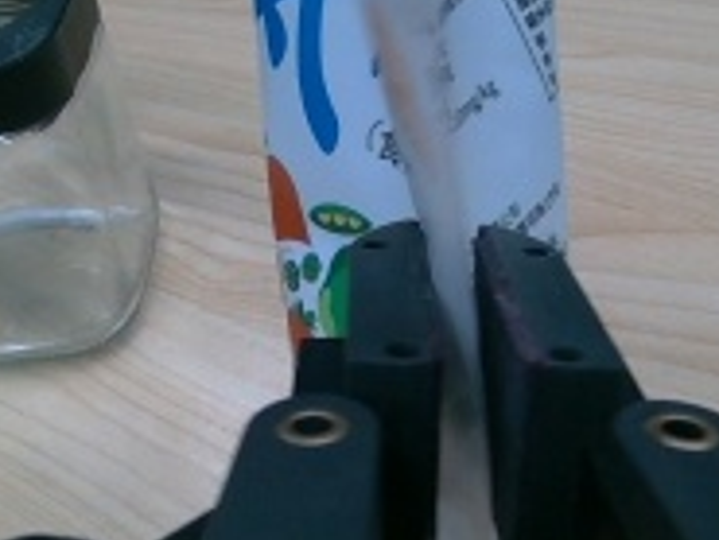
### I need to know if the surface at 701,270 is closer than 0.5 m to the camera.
Yes

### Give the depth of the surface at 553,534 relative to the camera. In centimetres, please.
7.8

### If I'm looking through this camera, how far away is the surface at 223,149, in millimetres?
293

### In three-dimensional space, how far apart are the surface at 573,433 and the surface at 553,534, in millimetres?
10

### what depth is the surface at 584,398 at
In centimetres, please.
7.5

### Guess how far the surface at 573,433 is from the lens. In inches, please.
3.0

